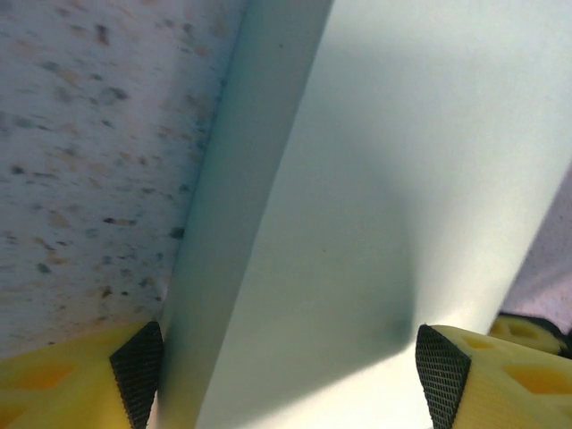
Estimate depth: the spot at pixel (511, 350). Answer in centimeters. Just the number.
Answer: 7.2
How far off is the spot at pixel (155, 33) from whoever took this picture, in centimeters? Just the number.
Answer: 7.5
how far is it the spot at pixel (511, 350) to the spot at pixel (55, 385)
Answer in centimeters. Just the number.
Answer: 8.7
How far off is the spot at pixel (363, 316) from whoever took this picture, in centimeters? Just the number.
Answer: 8.9
